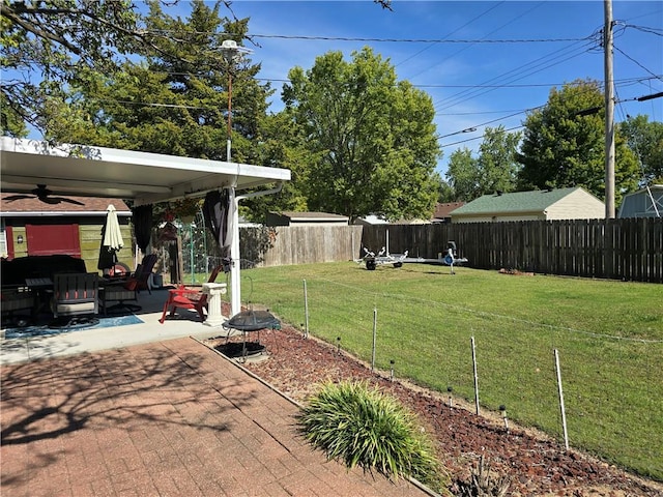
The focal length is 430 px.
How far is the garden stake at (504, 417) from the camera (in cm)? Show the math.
Edge pixels: (501, 404), (506, 431)
Physical span ≈ 24.5 cm
Span in the image = sqrt((506 - 501)^2 + (431 - 404)^2) = 27 px
Distance from the camera = focal length * physical span / span in the image = 430 * 24.5 / 27 = 390.2 cm
